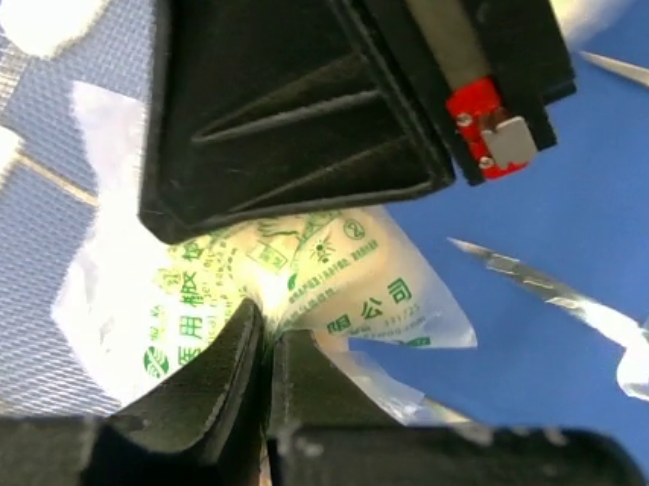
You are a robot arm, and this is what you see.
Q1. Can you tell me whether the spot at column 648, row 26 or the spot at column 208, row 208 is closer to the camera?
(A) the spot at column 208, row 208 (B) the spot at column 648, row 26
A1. (A)

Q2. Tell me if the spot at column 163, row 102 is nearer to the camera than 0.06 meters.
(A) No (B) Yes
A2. (A)

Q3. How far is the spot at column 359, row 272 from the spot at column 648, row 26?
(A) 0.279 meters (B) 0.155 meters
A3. (A)

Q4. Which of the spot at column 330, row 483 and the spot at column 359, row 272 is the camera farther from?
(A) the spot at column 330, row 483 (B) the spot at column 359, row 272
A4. (B)

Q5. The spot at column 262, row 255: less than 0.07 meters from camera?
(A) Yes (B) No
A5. (B)

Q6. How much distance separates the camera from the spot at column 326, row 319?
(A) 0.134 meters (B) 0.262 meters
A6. (A)

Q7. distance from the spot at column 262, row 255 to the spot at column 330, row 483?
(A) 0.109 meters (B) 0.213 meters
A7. (A)

